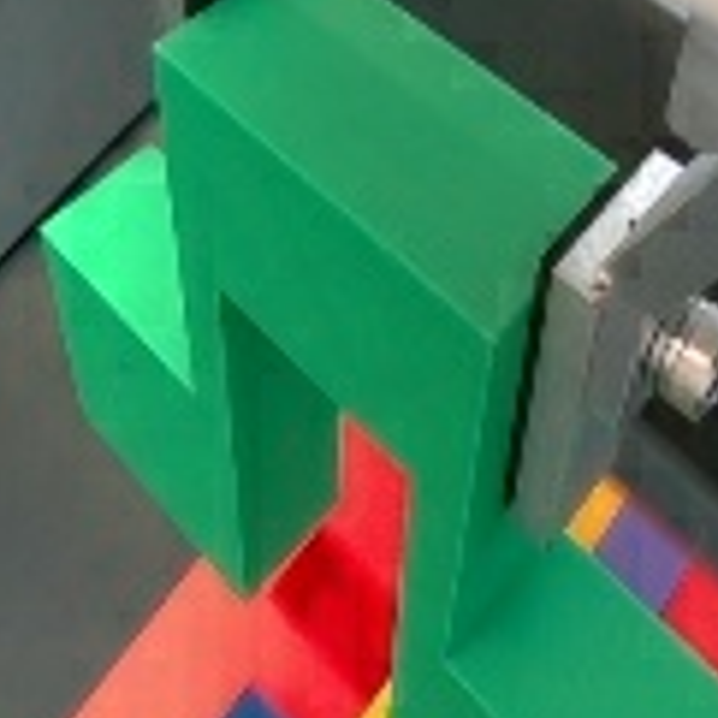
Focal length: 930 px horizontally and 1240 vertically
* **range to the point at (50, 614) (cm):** 45.5
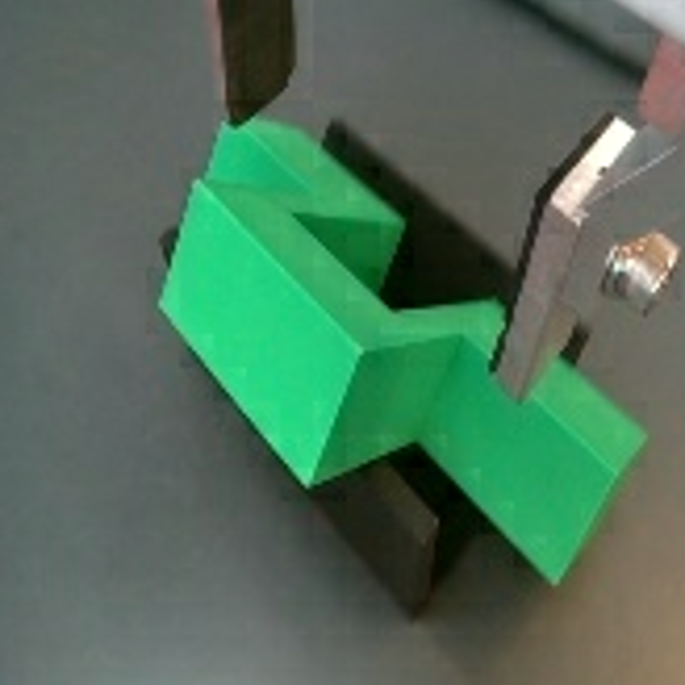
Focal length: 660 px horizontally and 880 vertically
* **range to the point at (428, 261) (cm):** 24.6
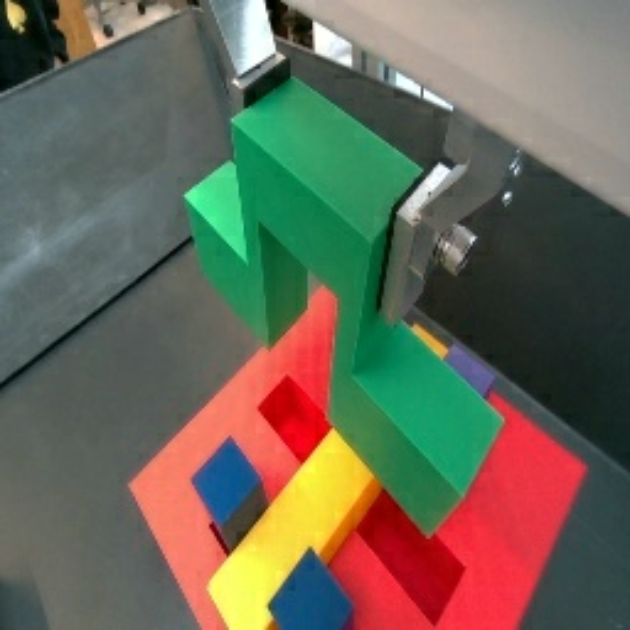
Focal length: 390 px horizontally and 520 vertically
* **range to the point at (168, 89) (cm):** 50.9
